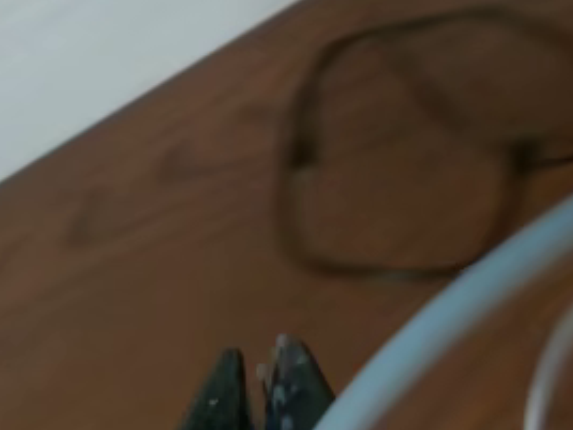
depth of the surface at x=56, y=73 approximately 52.5 cm
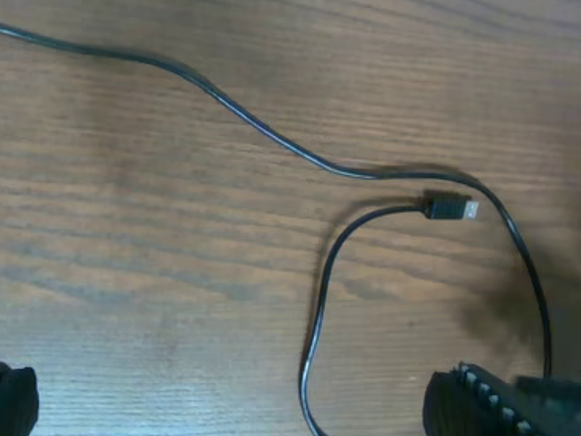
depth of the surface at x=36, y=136 approximately 28.3 cm
